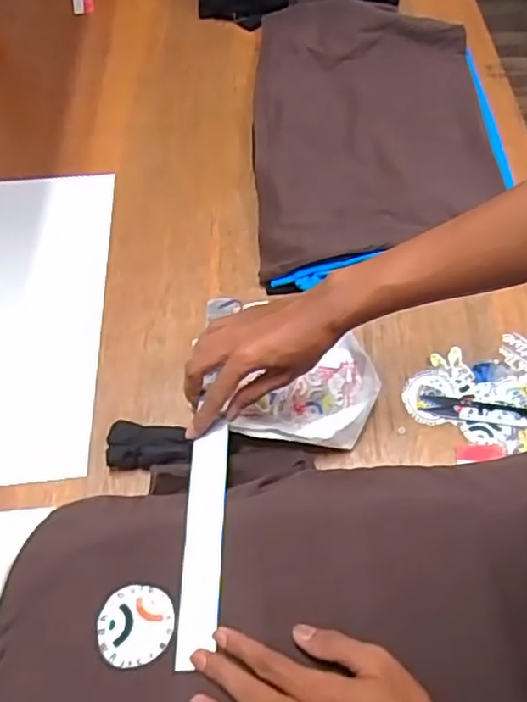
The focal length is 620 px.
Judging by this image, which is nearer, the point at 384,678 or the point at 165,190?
the point at 384,678

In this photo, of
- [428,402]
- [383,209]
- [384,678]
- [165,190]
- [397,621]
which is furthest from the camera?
[165,190]

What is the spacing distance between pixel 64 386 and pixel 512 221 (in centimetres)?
73.8

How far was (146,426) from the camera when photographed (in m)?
0.699

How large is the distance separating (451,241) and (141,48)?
738 mm

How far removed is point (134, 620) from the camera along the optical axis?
0.518 meters

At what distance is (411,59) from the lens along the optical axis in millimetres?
932

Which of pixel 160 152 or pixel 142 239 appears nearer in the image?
pixel 142 239

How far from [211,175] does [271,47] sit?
0.238 m

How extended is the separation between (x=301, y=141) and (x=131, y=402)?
41.3 cm

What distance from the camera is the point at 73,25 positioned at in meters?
1.004

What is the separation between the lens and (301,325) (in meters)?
0.542

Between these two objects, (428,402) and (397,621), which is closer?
(397,621)

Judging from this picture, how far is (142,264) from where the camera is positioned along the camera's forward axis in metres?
0.786

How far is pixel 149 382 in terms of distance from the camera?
718 mm

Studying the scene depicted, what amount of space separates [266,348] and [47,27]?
0.778 metres

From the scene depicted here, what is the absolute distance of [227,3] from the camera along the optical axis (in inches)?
38.71

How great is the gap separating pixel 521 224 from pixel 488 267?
0.146 feet

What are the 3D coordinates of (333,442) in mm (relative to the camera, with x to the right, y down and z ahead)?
(74, 92, 645)

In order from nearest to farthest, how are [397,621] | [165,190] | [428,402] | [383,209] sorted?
[397,621] → [428,402] → [383,209] → [165,190]

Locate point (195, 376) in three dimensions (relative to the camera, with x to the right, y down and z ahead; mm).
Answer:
(-58, 19, 570)

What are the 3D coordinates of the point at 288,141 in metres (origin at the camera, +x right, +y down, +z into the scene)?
(0.036, -0.292, 0.828)

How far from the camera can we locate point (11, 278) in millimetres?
935
